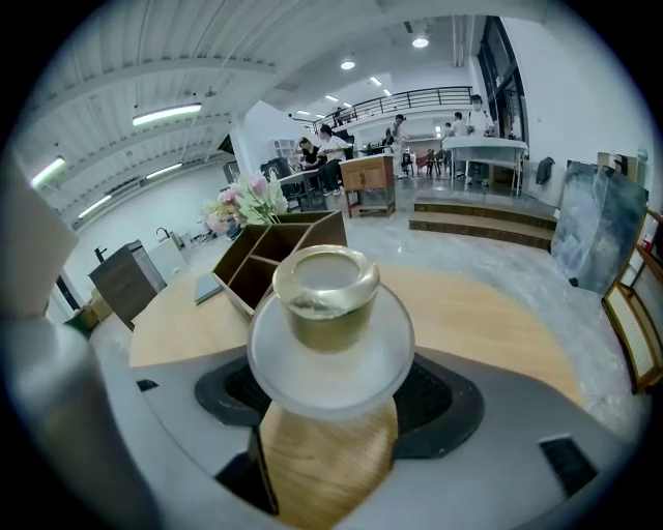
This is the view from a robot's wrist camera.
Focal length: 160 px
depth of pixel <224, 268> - 26.5 centimetres
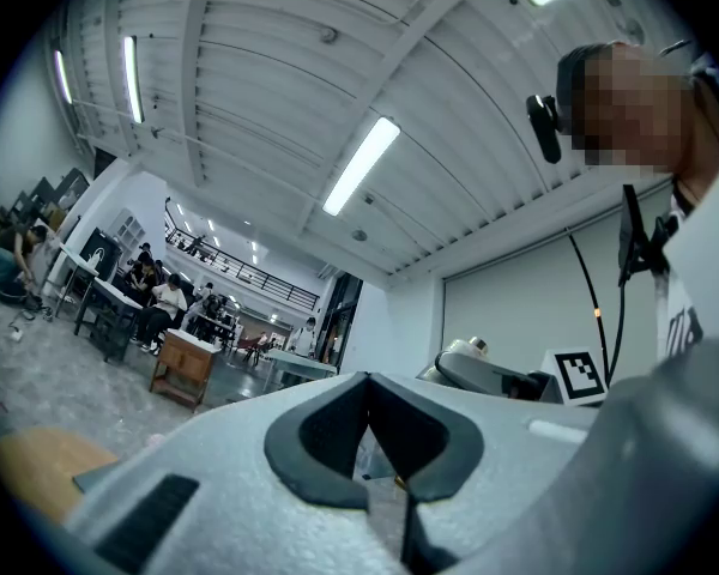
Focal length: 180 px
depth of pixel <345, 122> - 128.9 centimetres
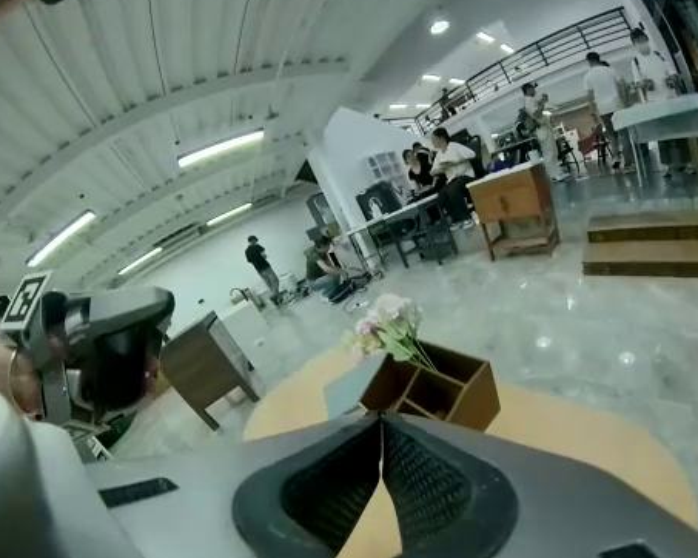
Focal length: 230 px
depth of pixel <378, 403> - 42.7 centimetres
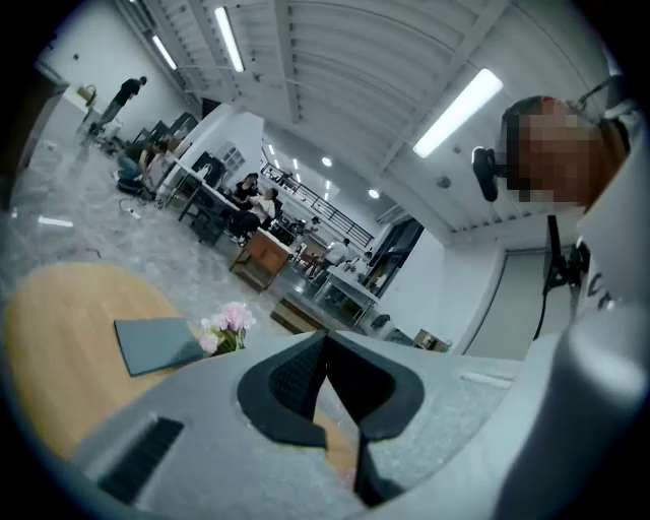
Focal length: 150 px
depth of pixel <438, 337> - 170.5 centimetres
